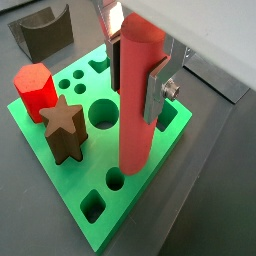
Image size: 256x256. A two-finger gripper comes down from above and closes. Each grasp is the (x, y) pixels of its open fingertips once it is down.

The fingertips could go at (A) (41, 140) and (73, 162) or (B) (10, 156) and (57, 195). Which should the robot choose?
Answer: A

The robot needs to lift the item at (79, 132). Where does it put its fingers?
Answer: [[42, 146], [92, 121]]

